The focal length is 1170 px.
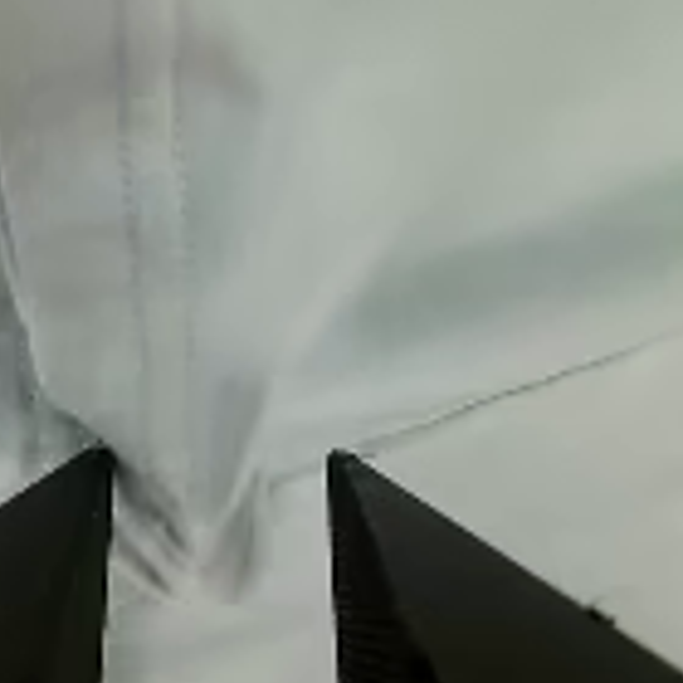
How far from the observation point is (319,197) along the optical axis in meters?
0.18

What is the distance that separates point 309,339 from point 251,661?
3.05 inches

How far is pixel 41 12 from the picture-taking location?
14.8 centimetres

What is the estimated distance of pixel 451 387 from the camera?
219 mm

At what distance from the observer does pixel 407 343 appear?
20.9 centimetres

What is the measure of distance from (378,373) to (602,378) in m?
0.05

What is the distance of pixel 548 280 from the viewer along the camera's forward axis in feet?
0.71

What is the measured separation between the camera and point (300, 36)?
0.17 m

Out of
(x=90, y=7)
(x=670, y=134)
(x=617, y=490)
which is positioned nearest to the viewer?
(x=90, y=7)

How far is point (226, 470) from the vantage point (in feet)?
0.67

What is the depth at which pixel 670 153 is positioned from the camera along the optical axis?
0.21 m

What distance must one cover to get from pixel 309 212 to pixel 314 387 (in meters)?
0.04

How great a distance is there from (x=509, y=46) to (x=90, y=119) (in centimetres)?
6.7

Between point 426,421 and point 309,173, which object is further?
point 426,421

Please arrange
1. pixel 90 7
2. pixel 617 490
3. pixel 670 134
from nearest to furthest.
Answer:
1. pixel 90 7
2. pixel 670 134
3. pixel 617 490

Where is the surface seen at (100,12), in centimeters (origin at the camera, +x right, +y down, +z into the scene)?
(-3.2, -4.3, 15.1)

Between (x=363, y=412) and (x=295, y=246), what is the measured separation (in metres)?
0.04

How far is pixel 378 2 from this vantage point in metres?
0.17

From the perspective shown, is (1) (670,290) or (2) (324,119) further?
(1) (670,290)

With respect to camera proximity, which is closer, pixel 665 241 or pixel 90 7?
pixel 90 7

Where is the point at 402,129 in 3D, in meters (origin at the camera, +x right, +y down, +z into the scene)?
(0.009, -0.033, 0.183)

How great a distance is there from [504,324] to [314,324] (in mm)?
39

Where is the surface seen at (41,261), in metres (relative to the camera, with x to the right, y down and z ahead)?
(-0.044, -0.012, 0.167)
